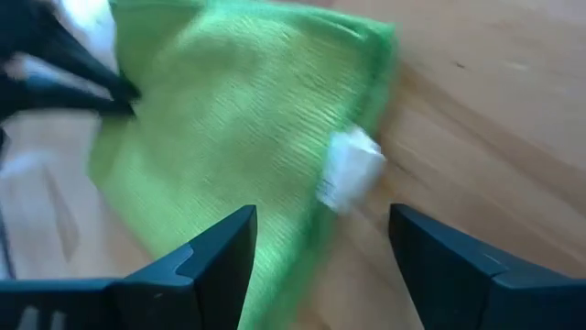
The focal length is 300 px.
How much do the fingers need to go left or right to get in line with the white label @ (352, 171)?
Something like 1.0 centimetres to the right.
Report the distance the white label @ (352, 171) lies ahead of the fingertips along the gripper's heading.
About 1.1 centimetres along the axis.
